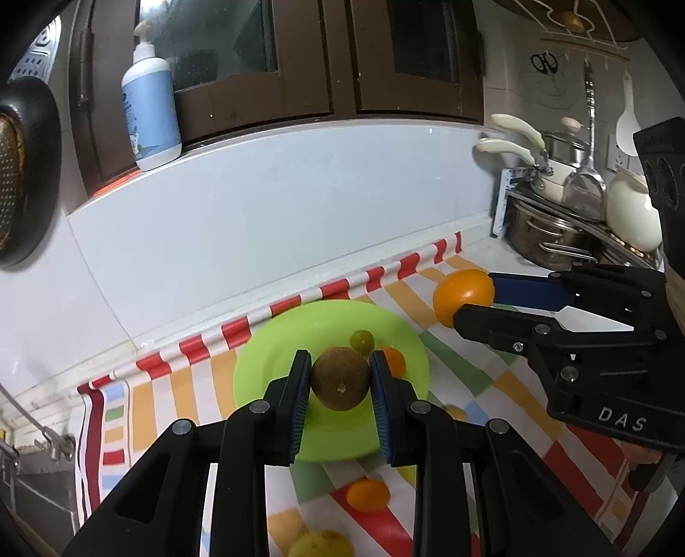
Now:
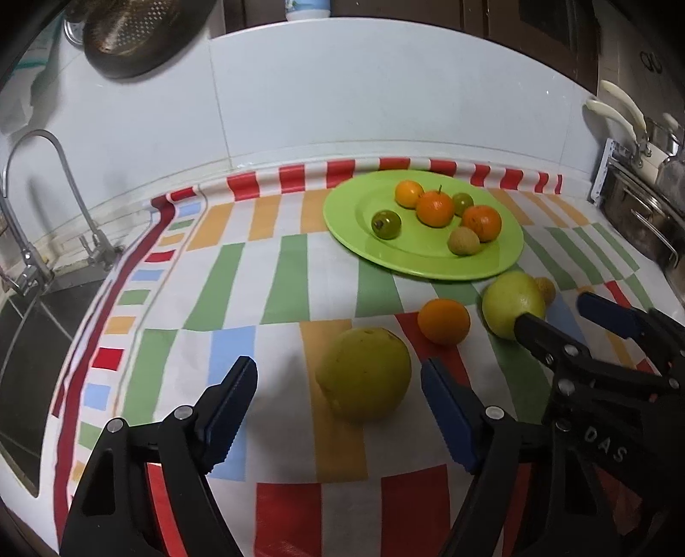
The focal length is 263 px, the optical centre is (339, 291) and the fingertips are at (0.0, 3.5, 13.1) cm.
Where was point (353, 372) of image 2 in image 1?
out of view
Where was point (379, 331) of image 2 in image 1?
[320, 542]
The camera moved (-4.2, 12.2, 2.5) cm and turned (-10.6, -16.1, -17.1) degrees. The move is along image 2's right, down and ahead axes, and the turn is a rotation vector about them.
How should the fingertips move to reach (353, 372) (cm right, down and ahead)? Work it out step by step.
Match in image 1: out of view, so can't triangulate
Depth by eye: about 11.4 cm
Right of the camera = (x - centre x) * depth / focal length = (353 - 339) * 11.4 / 263 = 0.6 cm
Down from the camera = (y - centre y) * depth / focal length = (372 - 291) * 11.4 / 263 = 3.5 cm
From the fingertips = (right, down, depth) - fingertips = (0.6, 3.5, 11.4) - (0.0, 3.5, 13.1) = (0.6, 0.0, -1.7) cm
Between the fingers? yes
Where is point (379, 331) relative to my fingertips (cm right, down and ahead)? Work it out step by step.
Match in image 1: (320, 542)
Lens distortion: too large to triangulate
Depth by eye: about 12.9 cm
Right of the camera = (x - centre x) * depth / focal length = (379 - 339) * 12.9 / 263 = 2.0 cm
Down from the camera = (y - centre y) * depth / focal length = (331 - 291) * 12.9 / 263 = 2.0 cm
From the fingertips = (right, down, depth) - fingertips = (2.0, 2.0, 12.9) - (0.0, 3.5, 13.1) = (2.0, -1.5, -0.2) cm
Between the fingers? maybe
